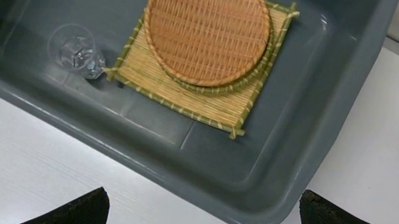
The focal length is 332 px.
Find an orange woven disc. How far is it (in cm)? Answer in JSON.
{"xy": [207, 23], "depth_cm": 47.9}
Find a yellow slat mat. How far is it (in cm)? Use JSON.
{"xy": [156, 68], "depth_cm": 49.4}
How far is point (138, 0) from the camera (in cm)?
50.8
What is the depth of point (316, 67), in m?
0.498
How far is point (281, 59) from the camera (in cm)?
50.7
